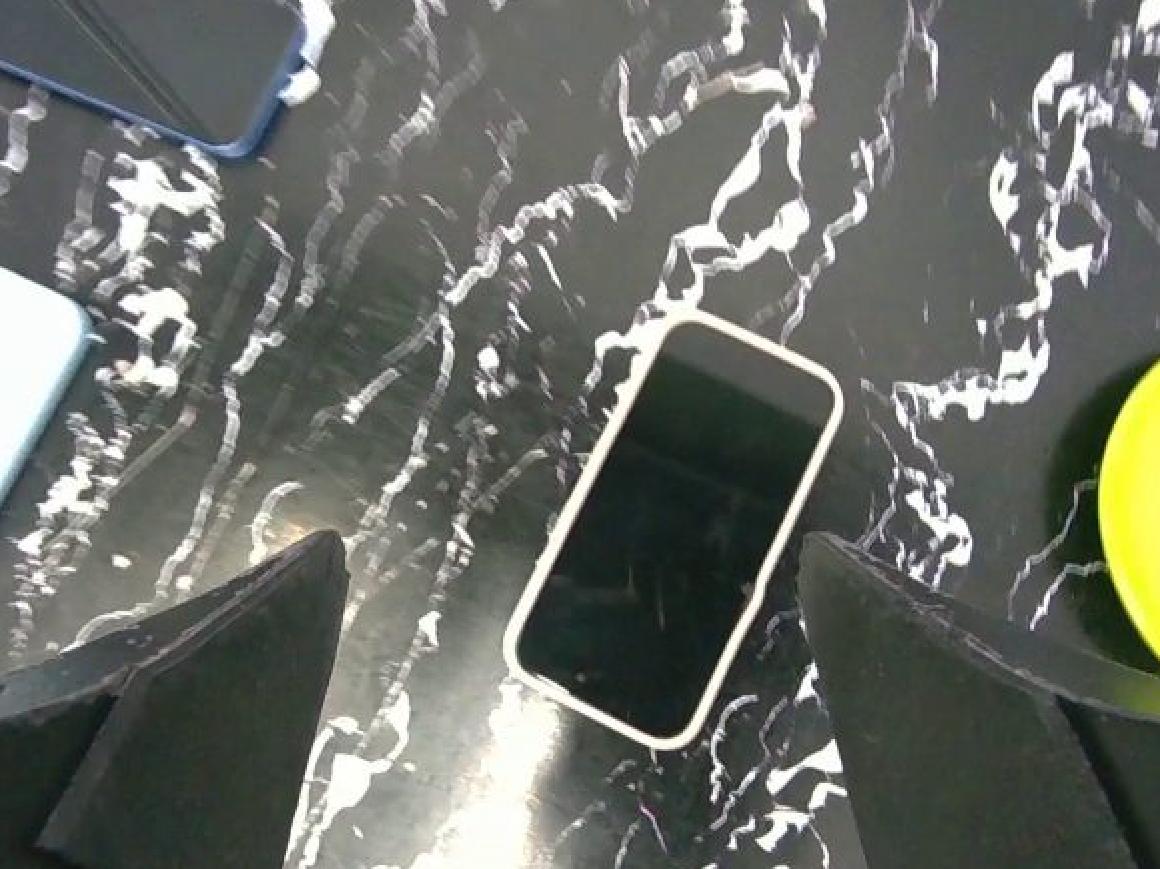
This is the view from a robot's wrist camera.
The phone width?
7.8 cm

